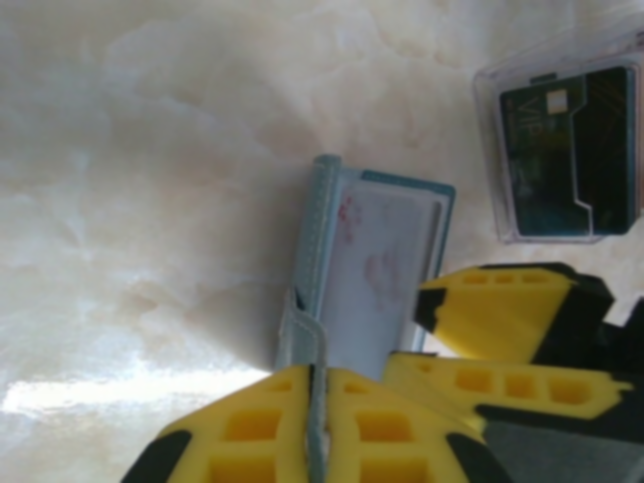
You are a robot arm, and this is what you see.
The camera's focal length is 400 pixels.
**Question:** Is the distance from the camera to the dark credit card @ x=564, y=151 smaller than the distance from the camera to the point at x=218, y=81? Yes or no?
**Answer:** no

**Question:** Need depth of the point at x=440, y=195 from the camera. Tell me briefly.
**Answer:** It's about 8.5 inches away.

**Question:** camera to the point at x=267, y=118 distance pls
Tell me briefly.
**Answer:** It's roughly 6.3 inches from the lens.

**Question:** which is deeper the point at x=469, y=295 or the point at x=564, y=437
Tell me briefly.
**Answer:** I think the point at x=469, y=295.

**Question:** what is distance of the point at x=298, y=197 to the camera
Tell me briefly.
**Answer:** Somewhere near 6.9 inches.

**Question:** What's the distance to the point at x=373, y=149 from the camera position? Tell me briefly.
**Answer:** About 7.4 inches.

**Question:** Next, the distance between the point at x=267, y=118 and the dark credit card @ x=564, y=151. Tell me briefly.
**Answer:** 6.1 inches

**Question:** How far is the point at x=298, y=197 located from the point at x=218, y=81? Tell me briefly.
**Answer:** About 2.2 inches.

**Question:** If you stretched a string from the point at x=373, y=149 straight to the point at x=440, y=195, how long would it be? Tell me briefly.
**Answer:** 2.0 inches

